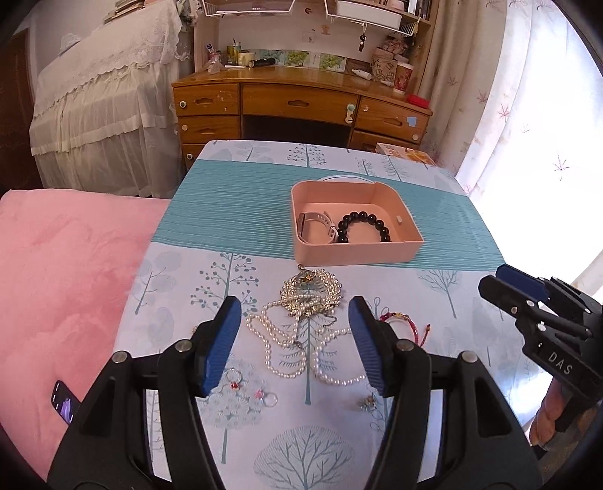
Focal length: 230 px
Prompt: Check whether the distance from the camera to the spot at pixel (119, 331) is below 360 mm. Answer yes or no.
Response: yes

Prompt: I want to know how far the spot at pixel (395, 266) is from the camera. Answer in millimetres.
Response: 315 mm

Prompt: For this image, determine the depth of the spot at pixel (162, 284). Answer in millimetres.
Response: 260 mm

Prompt: Work out how far the spot at pixel (178, 272) is from the camera's viewpoint. Answer in millimetres.
Response: 275 mm

Prompt: Compared with the spot at pixel (264, 171), is the spot at pixel (129, 185) closer to the camera? Answer yes or no.
Response: no

